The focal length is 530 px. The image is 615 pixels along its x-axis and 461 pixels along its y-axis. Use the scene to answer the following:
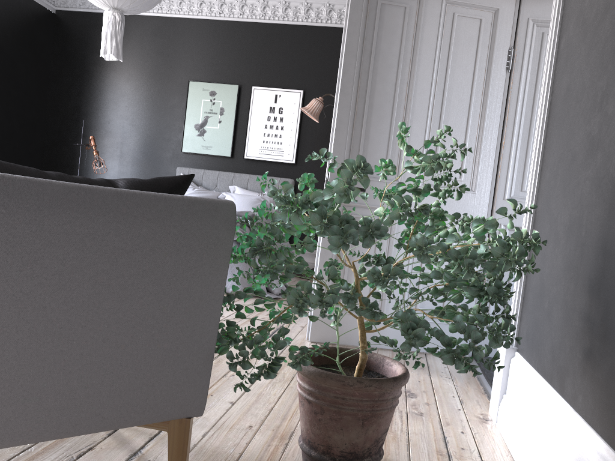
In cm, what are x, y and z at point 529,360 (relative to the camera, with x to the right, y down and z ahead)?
(86, 46, 205)

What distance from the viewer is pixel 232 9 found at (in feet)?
25.6

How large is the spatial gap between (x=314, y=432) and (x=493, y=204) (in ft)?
7.66

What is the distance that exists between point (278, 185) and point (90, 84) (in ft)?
11.2

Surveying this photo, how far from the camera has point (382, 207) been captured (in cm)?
127

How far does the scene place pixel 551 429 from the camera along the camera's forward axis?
1.64m

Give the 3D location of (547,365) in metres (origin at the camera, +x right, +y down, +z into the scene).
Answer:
(0.82, 0.43, 1.83)

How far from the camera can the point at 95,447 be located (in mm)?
1647

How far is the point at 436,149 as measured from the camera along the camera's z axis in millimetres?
3386

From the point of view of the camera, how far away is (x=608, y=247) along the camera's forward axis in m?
1.44

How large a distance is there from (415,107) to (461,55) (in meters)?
0.45

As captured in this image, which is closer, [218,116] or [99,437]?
[99,437]

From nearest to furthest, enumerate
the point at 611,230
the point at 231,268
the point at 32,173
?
the point at 32,173, the point at 611,230, the point at 231,268

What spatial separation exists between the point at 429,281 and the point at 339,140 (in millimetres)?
2038

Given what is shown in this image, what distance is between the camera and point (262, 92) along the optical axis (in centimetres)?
775

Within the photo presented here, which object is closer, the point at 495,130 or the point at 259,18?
the point at 495,130

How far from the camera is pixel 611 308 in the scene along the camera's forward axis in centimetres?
137

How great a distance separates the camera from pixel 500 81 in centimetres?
338

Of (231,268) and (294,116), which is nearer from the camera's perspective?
(231,268)

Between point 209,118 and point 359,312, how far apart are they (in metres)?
6.83

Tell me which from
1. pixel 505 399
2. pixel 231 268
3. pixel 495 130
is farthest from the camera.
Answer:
pixel 231 268

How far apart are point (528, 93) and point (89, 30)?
23.4 feet

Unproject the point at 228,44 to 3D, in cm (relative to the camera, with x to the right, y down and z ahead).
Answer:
(-117, -291, 787)
